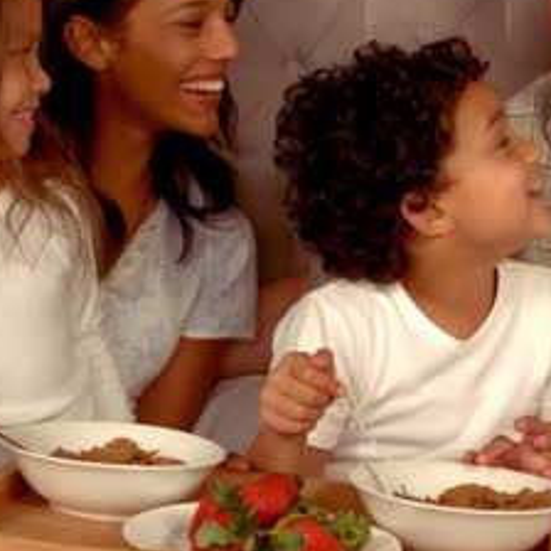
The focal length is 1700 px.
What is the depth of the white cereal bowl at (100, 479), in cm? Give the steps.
Opposite edges: (9, 449), (224, 459)
Actual size ≈ 20.5 cm
Apparent size = √((224 − 9)² + (459 − 449)²) = 215 px
Distance = focal length × actual size ÷ apparent size = 1700 × 20.5 ÷ 215 = 162.1 cm
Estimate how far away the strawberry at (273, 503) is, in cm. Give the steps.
Opposite edges: (250, 516), (294, 477)
Actual size ≈ 5.3 cm
Apparent size = √((294 − 250)² + (516 − 477)²) = 59 px
Distance = focal length × actual size ÷ apparent size = 1700 × 5.3 ÷ 59 = 152.7 cm
